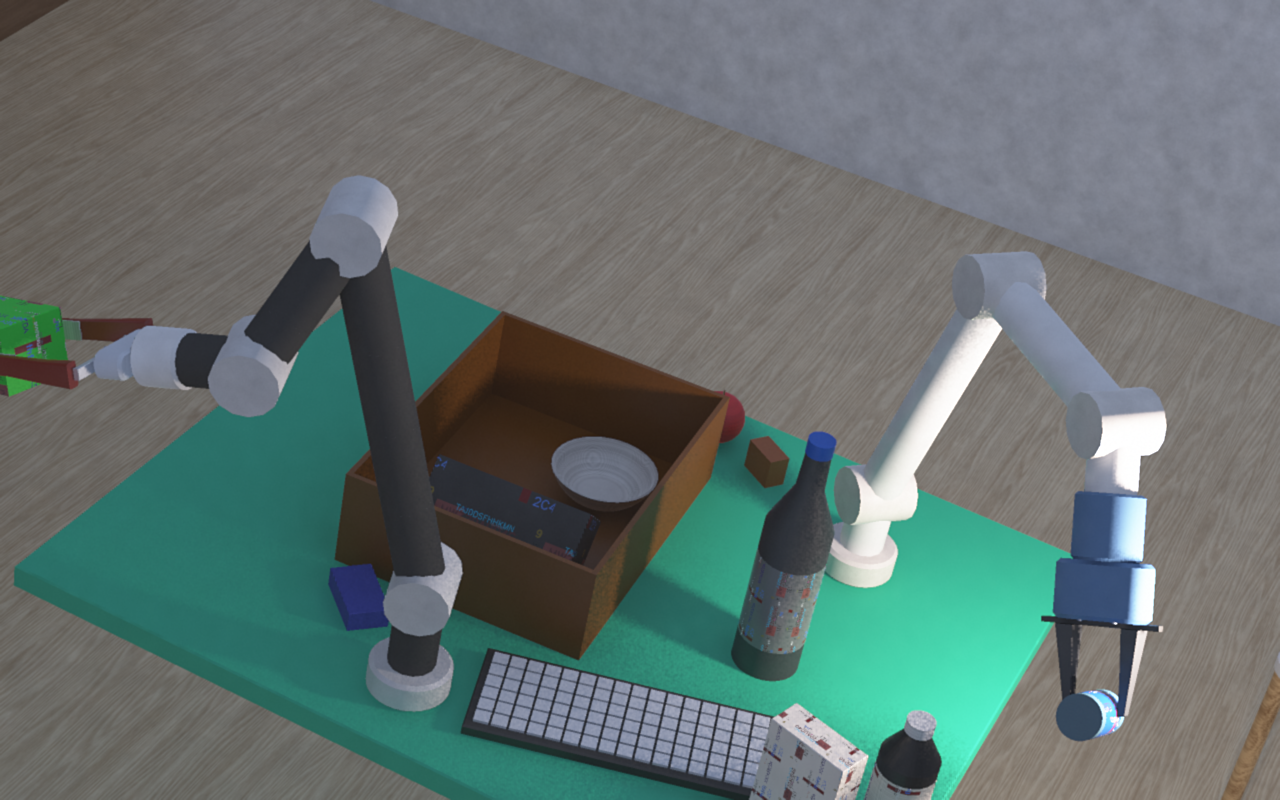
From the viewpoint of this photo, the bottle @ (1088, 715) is 239 centimetres away.
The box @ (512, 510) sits 277 centimetres from the camera.
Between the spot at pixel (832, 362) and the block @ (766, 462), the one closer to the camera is the block @ (766, 462).
